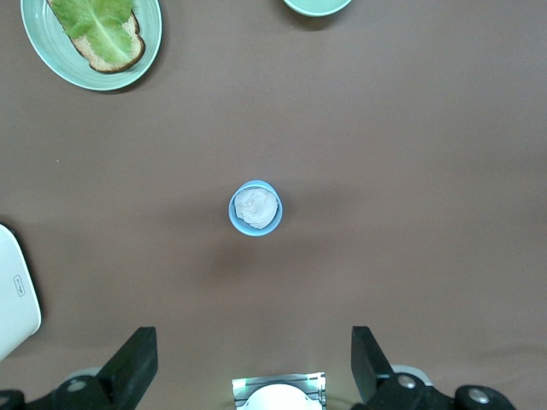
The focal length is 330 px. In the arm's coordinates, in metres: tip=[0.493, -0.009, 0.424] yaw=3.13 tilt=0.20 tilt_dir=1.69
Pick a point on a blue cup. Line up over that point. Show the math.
Blue cup: pixel (238, 222)
Going straight down, the gripper lands at: (262, 185)
Gap right in the picture ≈ -0.039 m
Gap up in the picture ≈ -0.057 m
Picture right, in the arm's axes = (cos(yaw), sin(yaw)) = (cos(3.13), sin(3.13)) = (-1.000, 0.012)
Picture up, in the arm's axes = (-sin(yaw), cos(yaw)) = (-0.012, -1.000)
Move = gap right × picture right + gap up × picture up = -0.039 × (-1.000, 0.012) + (-0.057) × (-0.012, -1.000) = (0.040, 0.057) m
Goal = tip + move = (0.493, -0.009) + (0.040, 0.057) = (0.533, 0.048) m
Length of the move = √(0.040² + 0.057²) = 0.070 m
Already lined up (within 0.02 m)? 0.070 ≥ 0.02, so no
